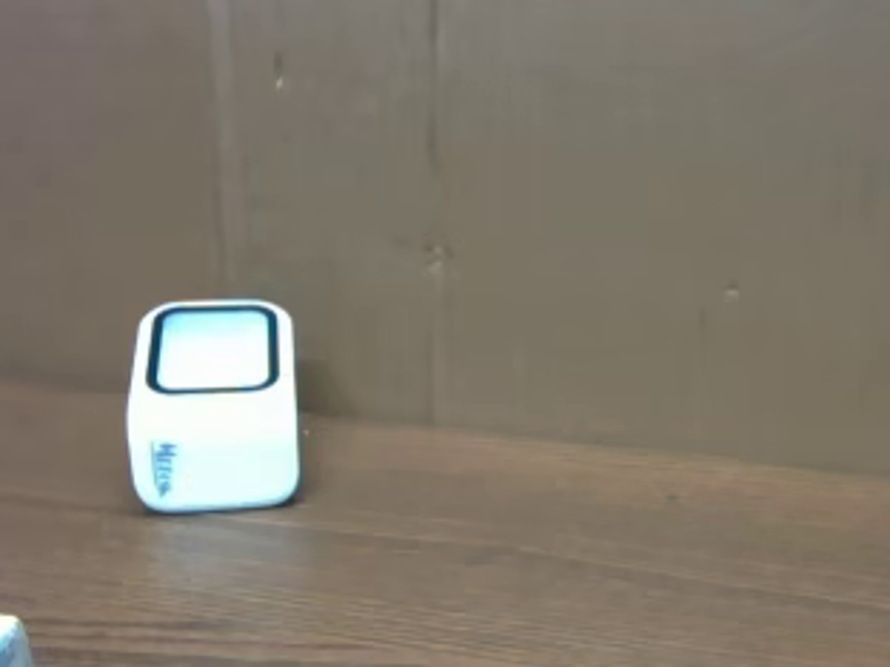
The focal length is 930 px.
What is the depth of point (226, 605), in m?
0.440
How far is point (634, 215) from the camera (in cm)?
57.0
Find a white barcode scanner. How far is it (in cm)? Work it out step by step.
Location: (209, 403)
Opposite edges: (129, 409), (295, 400)
Size in pixels = √((295 − 129)² + (409 − 400)²) = 166 px
Real size ≈ 8.7 cm
Distance from the camera = focal length × real size ÷ size in pixels = 930 × 8.7 ÷ 166 = 48.7 cm
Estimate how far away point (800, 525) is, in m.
0.542
